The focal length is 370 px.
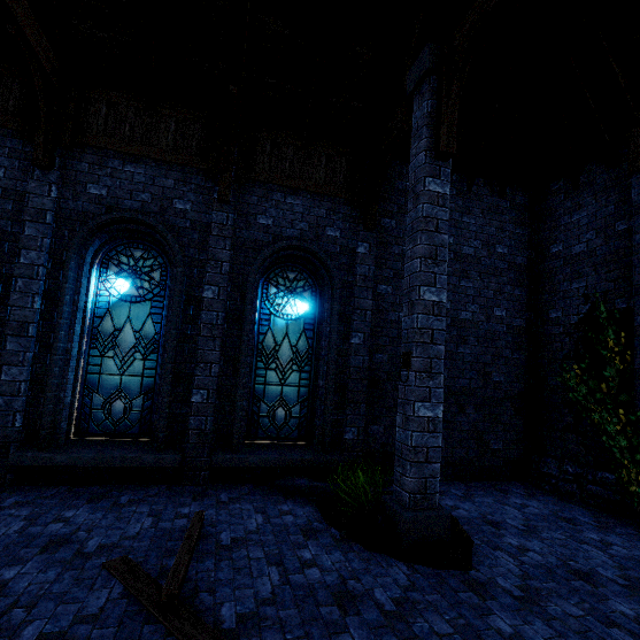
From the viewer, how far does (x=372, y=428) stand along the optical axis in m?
7.59

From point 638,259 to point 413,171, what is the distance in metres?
4.56

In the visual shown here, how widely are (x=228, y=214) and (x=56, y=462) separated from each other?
201 inches

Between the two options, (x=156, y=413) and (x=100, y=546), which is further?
(x=156, y=413)

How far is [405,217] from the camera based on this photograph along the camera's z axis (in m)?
8.36

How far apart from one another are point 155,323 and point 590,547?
793 cm

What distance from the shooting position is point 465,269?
28.3 ft

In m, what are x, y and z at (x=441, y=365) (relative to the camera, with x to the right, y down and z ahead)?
(1.68, 0.64, 5.03)

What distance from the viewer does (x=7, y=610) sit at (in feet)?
9.95

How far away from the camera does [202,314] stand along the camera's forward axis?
6.89 m

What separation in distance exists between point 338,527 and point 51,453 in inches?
182

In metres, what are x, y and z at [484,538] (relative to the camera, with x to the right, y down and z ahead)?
(2.35, 3.13, 5.11)

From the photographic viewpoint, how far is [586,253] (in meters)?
7.86

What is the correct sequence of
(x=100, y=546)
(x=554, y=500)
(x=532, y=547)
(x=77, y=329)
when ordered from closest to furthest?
(x=100, y=546), (x=532, y=547), (x=77, y=329), (x=554, y=500)

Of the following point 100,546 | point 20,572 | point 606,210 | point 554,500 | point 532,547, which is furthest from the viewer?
point 606,210

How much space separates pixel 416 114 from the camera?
5733mm

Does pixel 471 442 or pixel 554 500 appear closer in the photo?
pixel 554 500

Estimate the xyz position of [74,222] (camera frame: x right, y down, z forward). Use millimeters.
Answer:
(-4312, -1701, 6577)

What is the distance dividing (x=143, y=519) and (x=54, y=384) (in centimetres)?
274

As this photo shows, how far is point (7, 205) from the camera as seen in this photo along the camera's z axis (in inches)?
250

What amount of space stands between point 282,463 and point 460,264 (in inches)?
233

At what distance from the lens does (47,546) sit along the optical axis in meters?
4.11

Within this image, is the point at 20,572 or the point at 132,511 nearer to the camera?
the point at 20,572
